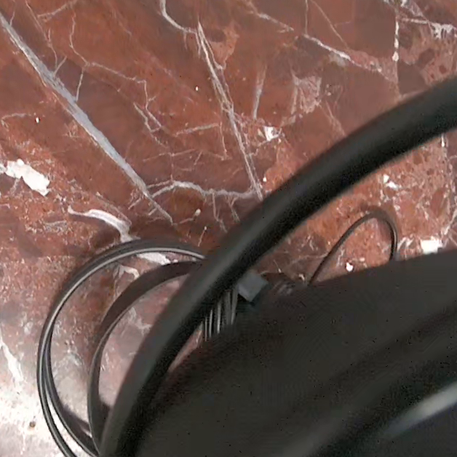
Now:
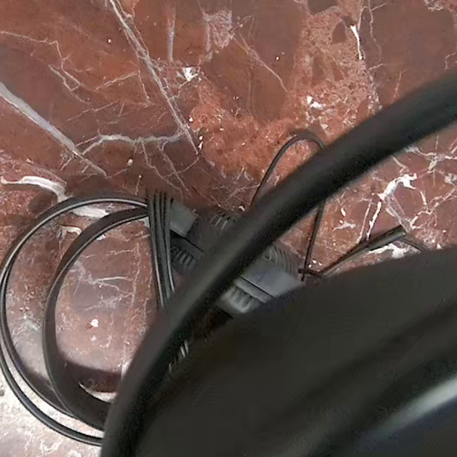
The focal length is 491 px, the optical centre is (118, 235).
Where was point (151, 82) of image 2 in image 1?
[231, 136]
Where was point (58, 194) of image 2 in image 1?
[122, 233]
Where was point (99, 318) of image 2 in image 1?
hidden
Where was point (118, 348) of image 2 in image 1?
hidden
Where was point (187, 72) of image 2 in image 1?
[268, 131]
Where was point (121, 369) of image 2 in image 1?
hidden
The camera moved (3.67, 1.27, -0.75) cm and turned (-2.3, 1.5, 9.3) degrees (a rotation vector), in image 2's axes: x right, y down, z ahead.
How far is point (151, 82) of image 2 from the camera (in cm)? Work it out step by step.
In image 1: (231, 136)
Lens distortion: small, but non-square pixels can throw off triangulation
Estimated depth ~ 37.4 cm
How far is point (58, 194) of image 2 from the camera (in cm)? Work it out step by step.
In image 1: (122, 233)
Lens distortion: small
With the camera's turn undone = (122, 233) rotated by (2.3, -1.5, -9.3) degrees = (107, 214)
Disparity in x = 107 - 58 = 49 px
Pixels from centre = 107 - 118 = -11 px
Depth = (focal length * move right - pixels from centre * move ahead) / disparity = (491 * 3.67 - (-11) * (-0.75)) / 49 = (1801.97 - 8.25) / 49 = 1793.72 / 49 = 36.6 cm
